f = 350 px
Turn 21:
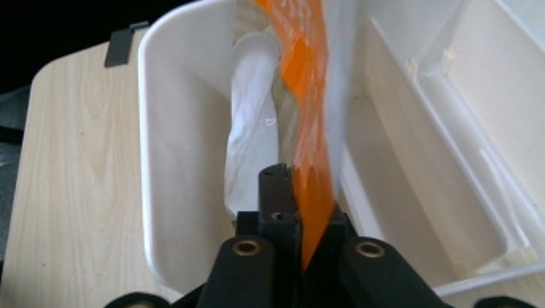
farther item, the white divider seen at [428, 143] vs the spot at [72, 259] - the spot at [72, 259]
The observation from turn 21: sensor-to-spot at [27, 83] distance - 107 centimeters
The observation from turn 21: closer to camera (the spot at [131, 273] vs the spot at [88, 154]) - the spot at [131, 273]
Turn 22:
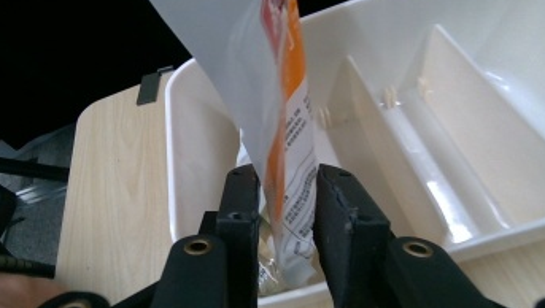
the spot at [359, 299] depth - 8 centimeters
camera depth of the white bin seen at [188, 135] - 20 centimeters
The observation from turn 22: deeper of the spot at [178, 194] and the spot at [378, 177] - the spot at [378, 177]
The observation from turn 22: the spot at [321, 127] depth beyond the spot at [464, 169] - 4 centimeters
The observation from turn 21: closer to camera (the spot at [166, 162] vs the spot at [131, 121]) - the spot at [166, 162]
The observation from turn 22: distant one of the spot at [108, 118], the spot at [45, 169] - the spot at [45, 169]
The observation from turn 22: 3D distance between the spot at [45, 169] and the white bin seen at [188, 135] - 127 centimeters
